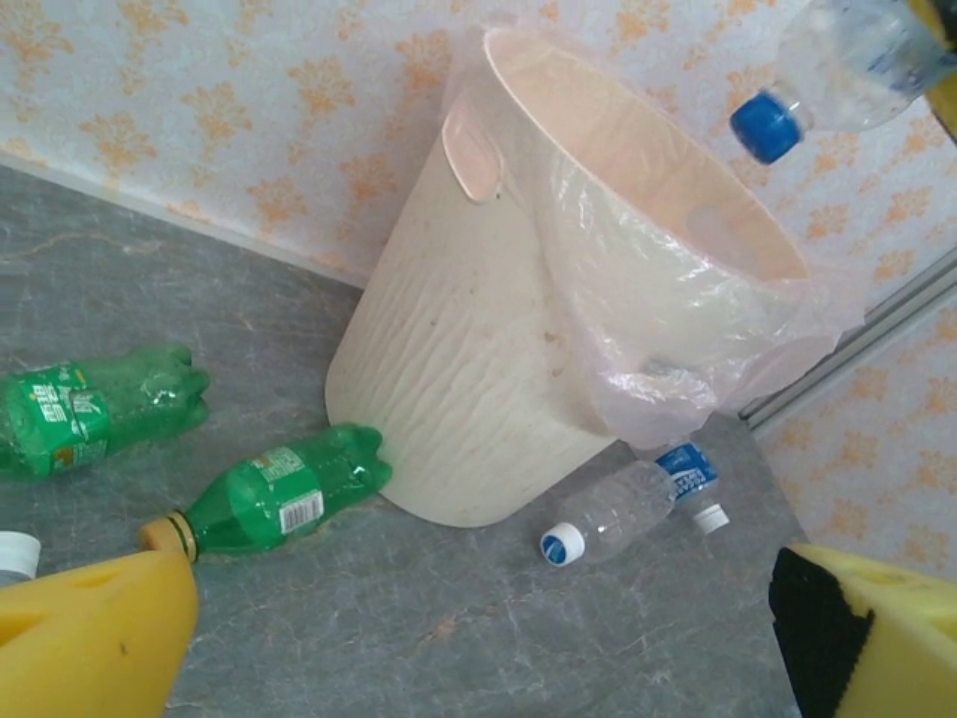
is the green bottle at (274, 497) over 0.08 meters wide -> nope
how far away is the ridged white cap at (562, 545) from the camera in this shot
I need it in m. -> 0.476
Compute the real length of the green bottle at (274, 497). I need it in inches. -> 6.0
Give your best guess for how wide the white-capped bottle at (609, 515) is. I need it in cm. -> 5.9
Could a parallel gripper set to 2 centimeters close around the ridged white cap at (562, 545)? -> nope
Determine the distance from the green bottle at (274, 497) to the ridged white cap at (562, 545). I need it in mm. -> 238
